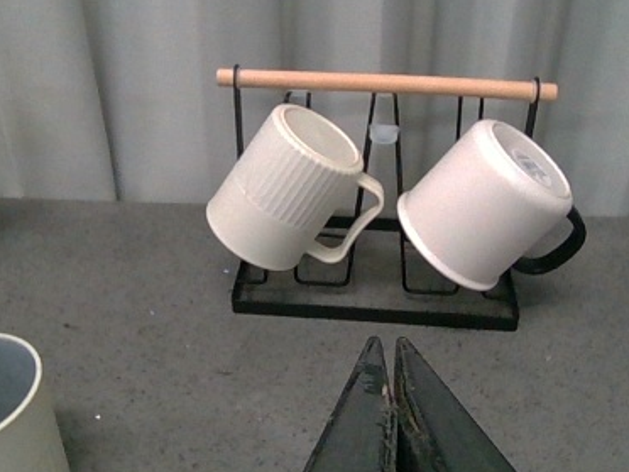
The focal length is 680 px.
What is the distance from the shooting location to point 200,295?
55.6 centimetres

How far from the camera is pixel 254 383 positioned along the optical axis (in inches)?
18.74

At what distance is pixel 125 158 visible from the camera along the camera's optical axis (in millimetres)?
664

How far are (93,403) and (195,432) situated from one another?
0.076 m

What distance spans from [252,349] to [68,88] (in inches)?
11.80

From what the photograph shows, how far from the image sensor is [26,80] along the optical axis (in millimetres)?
600

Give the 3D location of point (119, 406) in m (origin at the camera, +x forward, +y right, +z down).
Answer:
(0.457, -0.131, 0.115)

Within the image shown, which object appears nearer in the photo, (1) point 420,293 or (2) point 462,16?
(1) point 420,293

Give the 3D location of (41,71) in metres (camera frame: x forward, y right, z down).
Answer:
(0.594, -0.244, -0.147)

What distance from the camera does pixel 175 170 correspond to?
66.1 cm

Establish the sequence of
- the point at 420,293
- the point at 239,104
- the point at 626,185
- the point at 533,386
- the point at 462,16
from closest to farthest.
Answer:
the point at 533,386 → the point at 239,104 → the point at 420,293 → the point at 462,16 → the point at 626,185

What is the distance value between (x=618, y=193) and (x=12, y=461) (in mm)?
576

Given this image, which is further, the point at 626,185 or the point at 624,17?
the point at 626,185

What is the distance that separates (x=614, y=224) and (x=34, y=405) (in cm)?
54.2

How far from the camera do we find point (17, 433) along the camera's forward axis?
331 millimetres

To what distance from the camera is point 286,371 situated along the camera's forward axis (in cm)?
48.6

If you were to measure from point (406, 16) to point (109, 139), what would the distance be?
0.307 m

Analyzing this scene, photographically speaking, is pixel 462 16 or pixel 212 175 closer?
pixel 462 16

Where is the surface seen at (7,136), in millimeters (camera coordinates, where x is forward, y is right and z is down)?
(636, -293, -95)

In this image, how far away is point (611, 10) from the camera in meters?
0.581

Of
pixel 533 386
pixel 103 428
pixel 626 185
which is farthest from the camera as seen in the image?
pixel 626 185

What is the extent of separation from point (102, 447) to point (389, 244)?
30.2cm

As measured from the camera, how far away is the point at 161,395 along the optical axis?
46.7cm
